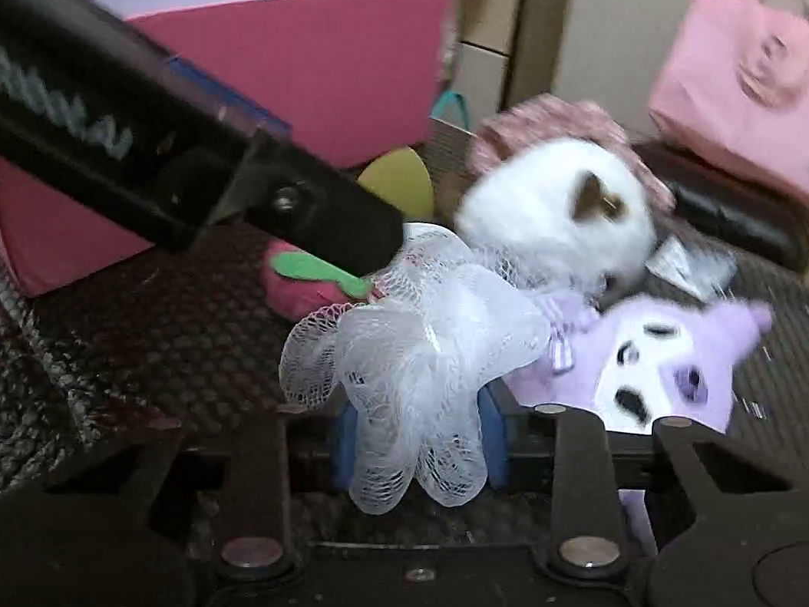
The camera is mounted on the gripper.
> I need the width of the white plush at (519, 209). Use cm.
7.7 cm.
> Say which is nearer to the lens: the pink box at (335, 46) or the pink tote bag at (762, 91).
The pink box.
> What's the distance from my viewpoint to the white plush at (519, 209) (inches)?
8.7 in.
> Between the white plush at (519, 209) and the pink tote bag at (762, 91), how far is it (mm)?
713 mm.
